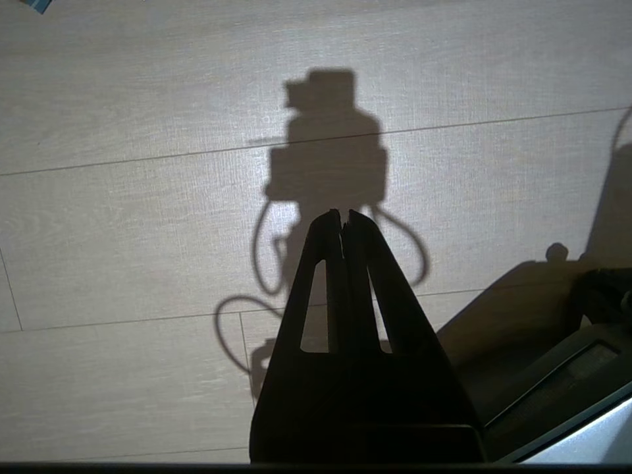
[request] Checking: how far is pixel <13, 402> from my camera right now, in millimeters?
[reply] ~564 mm
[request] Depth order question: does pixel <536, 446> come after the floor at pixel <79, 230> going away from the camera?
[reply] no
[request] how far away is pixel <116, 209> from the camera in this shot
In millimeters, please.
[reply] ~502 mm
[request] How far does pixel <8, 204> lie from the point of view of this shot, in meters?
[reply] ~0.501 m
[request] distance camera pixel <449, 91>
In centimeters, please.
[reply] ~47.5 cm
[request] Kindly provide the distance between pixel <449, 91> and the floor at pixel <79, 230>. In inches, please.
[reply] ~18.1 in
